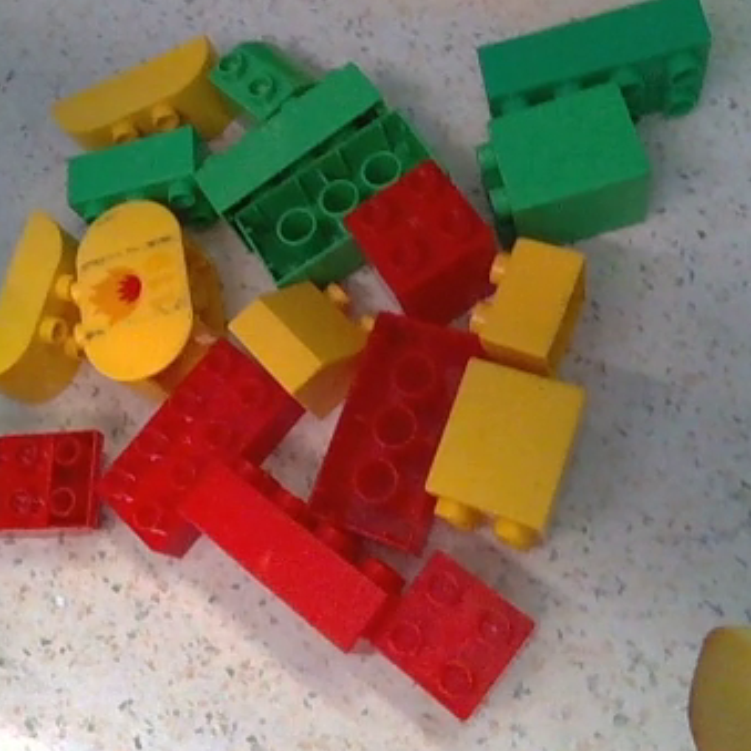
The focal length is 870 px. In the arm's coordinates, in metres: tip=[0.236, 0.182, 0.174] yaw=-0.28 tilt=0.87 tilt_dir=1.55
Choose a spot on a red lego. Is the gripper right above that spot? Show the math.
Red lego: at (422, 235)
Spot straight below the gripper: (458, 685)
Error right in the image: about 0.002 m
Error up in the image: about 0.119 m
Image right, in the arm's axes = (cos(yaw), sin(yaw)) = (cos(-0.28), sin(-0.28)) = (0.961, -0.276)
Image up, in the arm's axes = (-sin(yaw), cos(yaw)) = (0.276, 0.961)
Move = error right * image right + error up * image up = 0.002 * (0.961, -0.276) + 0.119 * (0.276, 0.961) = (0.035, 0.114) m
New position = tip + move = (0.236, 0.182) + (0.035, 0.114) = (0.271, 0.296) m
Length of the move = sqrt(0.035^2 + 0.114^2) = 0.119 m
Lined up (within 0.02 m)? 0.119 >= 0.02, so no
